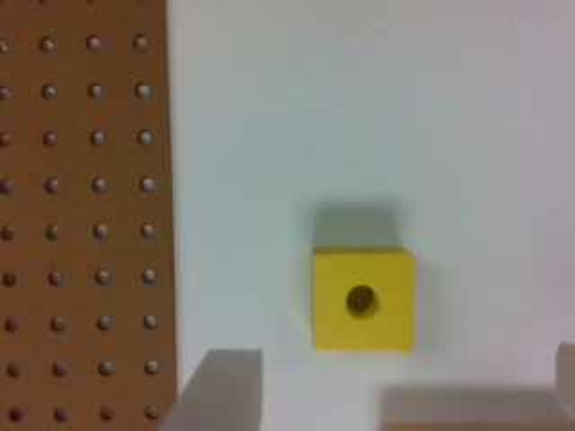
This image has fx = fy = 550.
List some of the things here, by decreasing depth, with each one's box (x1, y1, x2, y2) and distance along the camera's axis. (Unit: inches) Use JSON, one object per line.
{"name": "brown pegboard", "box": [0, 0, 176, 431], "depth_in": 12.0}
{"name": "yellow block", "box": [313, 248, 413, 350], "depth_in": 11.7}

